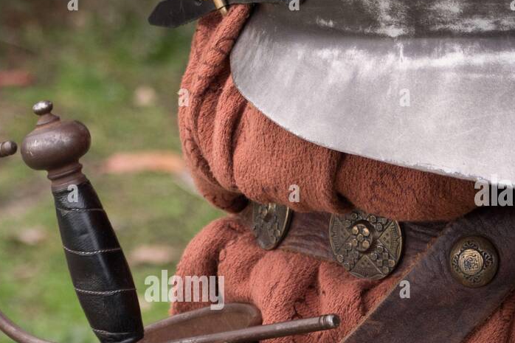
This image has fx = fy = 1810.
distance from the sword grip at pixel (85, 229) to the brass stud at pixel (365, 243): 6.3 inches
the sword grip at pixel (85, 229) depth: 39.7 inches
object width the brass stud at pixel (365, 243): 1.8 inches
